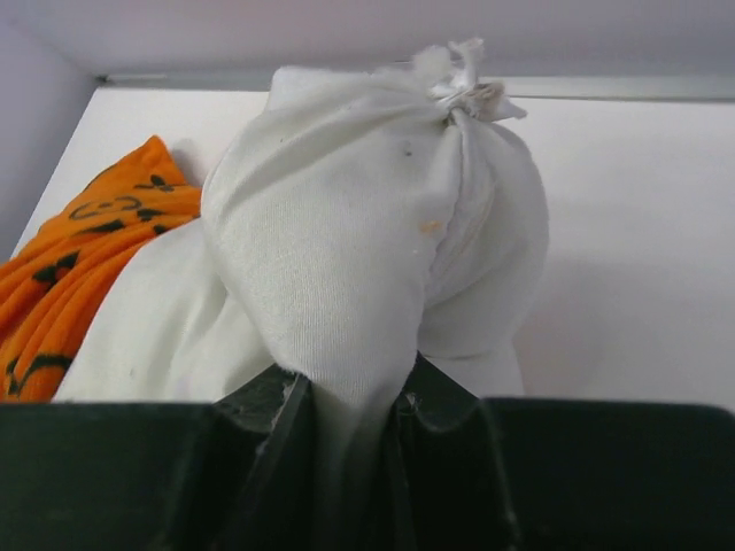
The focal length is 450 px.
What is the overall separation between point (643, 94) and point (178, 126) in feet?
1.812

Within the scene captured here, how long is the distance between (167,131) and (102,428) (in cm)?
68.1

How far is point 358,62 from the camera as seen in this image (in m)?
0.494

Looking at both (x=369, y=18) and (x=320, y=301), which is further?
(x=369, y=18)

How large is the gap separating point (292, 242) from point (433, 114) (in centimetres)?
5.6

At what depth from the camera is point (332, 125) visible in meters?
0.118

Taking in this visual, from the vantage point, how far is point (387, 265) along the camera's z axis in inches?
4.04

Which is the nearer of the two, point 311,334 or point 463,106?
point 311,334

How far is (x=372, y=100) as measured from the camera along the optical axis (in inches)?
4.95

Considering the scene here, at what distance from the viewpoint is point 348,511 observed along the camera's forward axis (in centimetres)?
8.7

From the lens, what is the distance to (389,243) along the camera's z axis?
0.105 metres

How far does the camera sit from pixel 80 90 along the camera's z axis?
2.612 feet

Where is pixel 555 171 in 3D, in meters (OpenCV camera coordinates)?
(0.153, -0.081, 0.361)

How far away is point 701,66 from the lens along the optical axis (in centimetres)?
34.0

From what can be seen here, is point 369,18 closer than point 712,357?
No

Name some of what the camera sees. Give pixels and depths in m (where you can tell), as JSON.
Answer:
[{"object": "pillow", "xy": [346, 230], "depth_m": 0.105}, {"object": "pillowcase", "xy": [93, 264]}]

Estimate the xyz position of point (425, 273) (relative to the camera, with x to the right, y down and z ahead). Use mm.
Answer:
(15, 0, 109)

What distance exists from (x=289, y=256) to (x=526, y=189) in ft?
0.232
